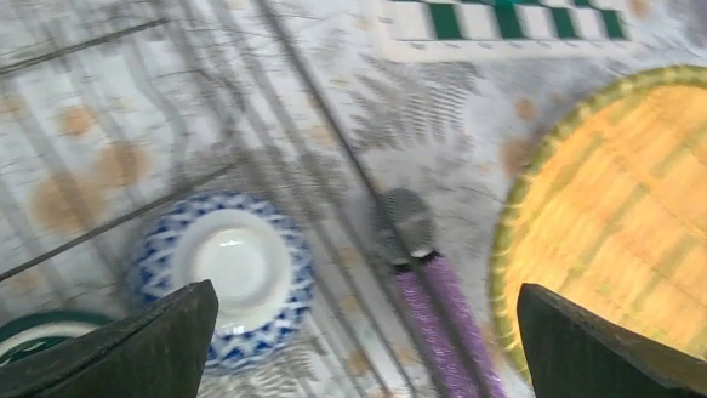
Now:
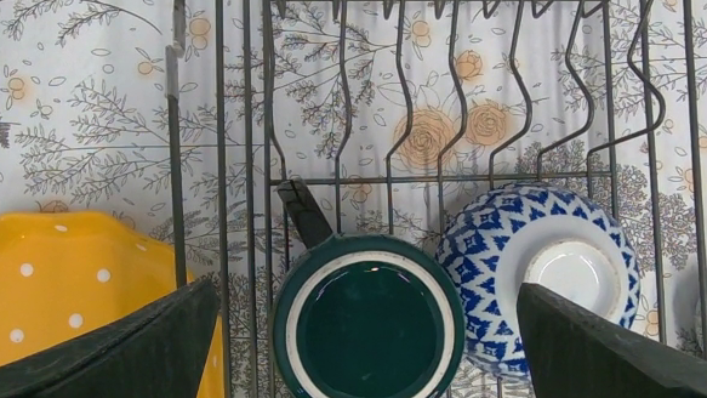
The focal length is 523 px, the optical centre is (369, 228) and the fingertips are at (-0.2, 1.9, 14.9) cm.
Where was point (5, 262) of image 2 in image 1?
out of view
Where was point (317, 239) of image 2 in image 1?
out of view
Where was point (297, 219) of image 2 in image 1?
out of view
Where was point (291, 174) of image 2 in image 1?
out of view
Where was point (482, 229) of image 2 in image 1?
[142, 261]
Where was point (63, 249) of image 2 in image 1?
out of view
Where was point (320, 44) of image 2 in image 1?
out of view
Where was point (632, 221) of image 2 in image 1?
[288, 188]
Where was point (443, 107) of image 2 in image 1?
[72, 167]
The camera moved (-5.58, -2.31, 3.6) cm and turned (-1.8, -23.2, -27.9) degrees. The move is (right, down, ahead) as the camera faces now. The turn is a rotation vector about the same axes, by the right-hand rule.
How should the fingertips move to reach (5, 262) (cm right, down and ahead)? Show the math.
Same point in image 1: out of view, so can't triangulate
Depth by eye ~ 30.3 cm
Right of the camera ~ -21.4 cm
Down from the camera ~ 2.0 cm
From the fingertips = (right, down, depth) - fingertips = (-21.4, 2.0, 30.3) - (-0.2, 1.9, 14.9) = (-21.2, 0.1, 15.4) cm
Would the fingertips close on that exact spot? no
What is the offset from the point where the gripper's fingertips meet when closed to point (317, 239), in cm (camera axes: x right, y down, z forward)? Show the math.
Same point in image 1: out of view, so can't triangulate
Depth by eye ~ 22.2 cm
Right of the camera = (x - centre x) * depth / focal length = (317 - 369) * 22.2 / 523 = -2.2 cm
Down from the camera = (y - centre y) * depth / focal length = (239 - 228) * 22.2 / 523 = 0.5 cm
From the fingertips = (right, down, depth) - fingertips = (-2.2, 0.5, 22.2) - (-0.2, 1.9, 14.9) = (-2.0, -1.4, 7.3) cm
Would the fingertips close on that exact spot? no
